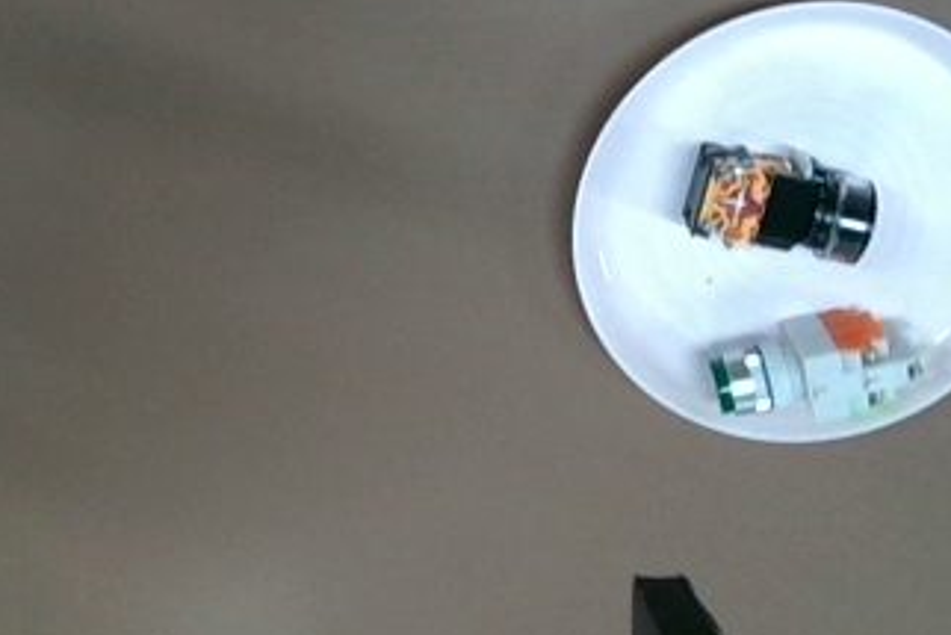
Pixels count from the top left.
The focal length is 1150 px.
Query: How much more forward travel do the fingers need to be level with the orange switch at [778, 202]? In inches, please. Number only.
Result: 10.7
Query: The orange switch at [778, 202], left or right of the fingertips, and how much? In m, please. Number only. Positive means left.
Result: -0.168
